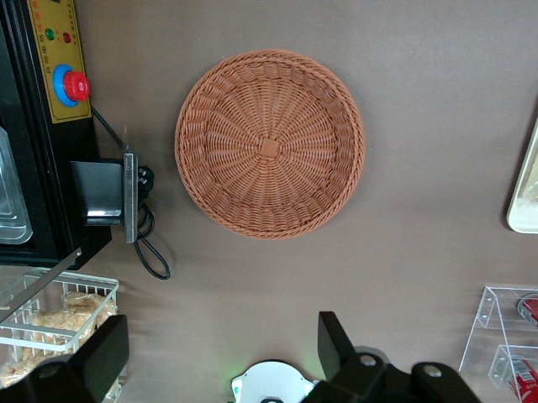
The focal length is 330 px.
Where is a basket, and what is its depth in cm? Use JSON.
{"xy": [270, 132], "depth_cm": 53.0}
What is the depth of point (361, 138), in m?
0.487
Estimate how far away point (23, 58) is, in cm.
40.1
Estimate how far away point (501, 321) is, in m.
0.656
